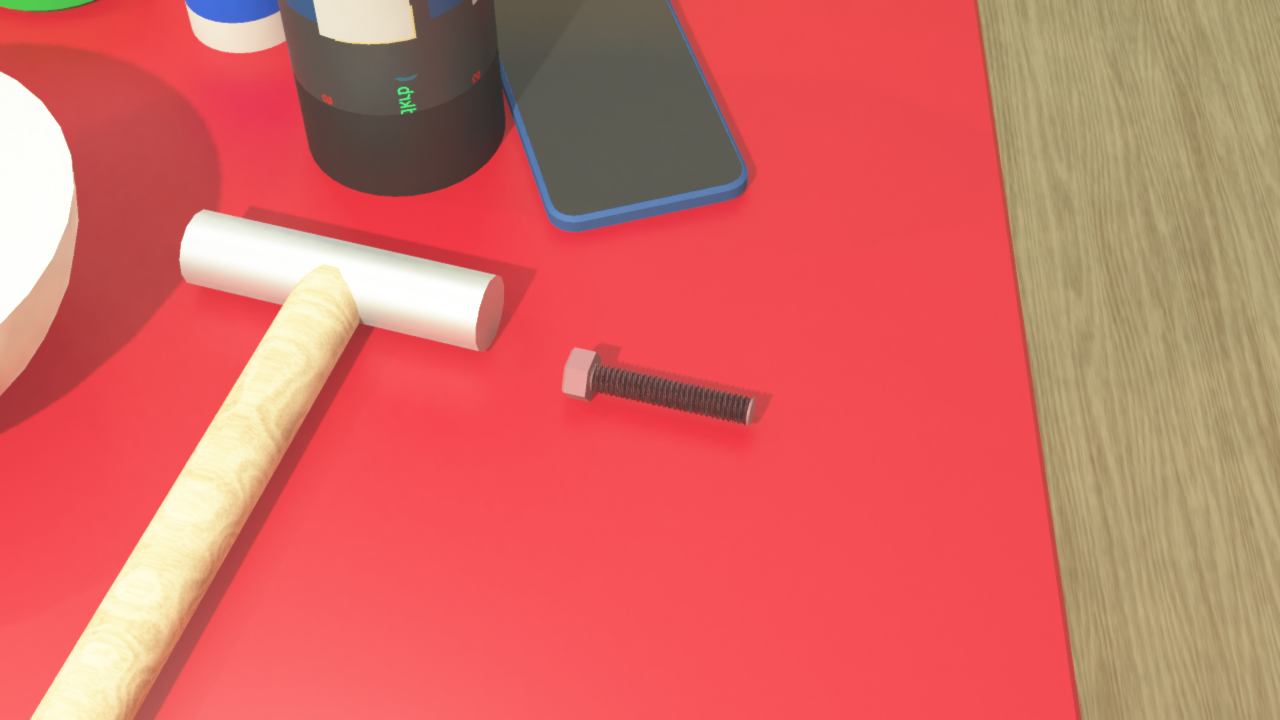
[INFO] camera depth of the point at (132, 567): 55.1 centimeters
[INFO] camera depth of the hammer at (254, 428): 58.6 centimeters
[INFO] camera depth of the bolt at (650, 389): 61.0 centimeters
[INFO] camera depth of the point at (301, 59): 65.6 centimeters
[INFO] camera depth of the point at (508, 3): 74.9 centimeters
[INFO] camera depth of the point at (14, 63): 74.4 centimeters
